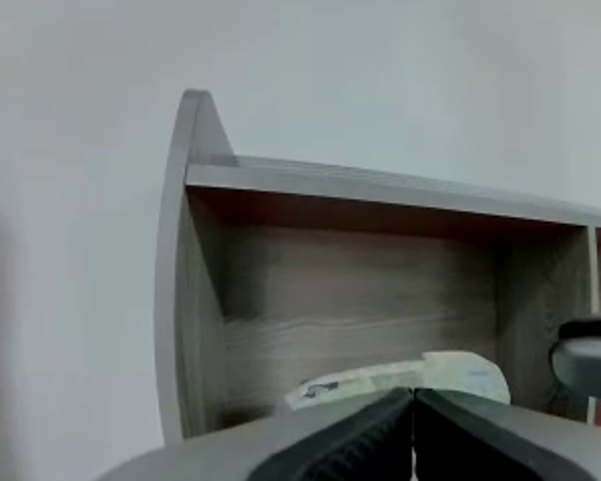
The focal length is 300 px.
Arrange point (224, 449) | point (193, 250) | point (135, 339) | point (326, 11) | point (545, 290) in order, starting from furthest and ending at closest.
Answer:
point (326, 11), point (135, 339), point (545, 290), point (193, 250), point (224, 449)

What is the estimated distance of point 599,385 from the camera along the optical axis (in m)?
0.082

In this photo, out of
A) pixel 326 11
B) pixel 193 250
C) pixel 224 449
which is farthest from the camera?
pixel 326 11

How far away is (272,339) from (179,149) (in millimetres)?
188

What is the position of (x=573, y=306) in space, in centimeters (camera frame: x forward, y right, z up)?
(18.5, 22.8, -6.0)

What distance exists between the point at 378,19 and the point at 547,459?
0.448m

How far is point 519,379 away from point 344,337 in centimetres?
19.7

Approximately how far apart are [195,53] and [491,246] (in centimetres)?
40.2

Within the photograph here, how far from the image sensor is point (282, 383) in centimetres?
28.2

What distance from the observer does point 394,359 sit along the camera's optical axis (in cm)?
28.8

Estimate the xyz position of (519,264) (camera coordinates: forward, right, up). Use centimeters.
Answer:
(26.1, 22.6, -2.6)

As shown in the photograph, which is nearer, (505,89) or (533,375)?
(533,375)

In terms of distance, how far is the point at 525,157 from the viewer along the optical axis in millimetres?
324

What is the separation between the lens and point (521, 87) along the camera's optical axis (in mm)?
339

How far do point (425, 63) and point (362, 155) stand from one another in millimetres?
163

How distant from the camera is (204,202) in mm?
202

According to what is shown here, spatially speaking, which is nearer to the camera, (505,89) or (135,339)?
(135,339)

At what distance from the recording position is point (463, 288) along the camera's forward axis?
299 millimetres

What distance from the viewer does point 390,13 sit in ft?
1.107

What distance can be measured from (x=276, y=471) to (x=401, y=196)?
150 millimetres

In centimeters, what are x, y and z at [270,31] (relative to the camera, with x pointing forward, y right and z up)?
(32.4, -4.8, 23.8)

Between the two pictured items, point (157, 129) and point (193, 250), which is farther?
point (157, 129)

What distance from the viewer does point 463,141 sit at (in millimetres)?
320
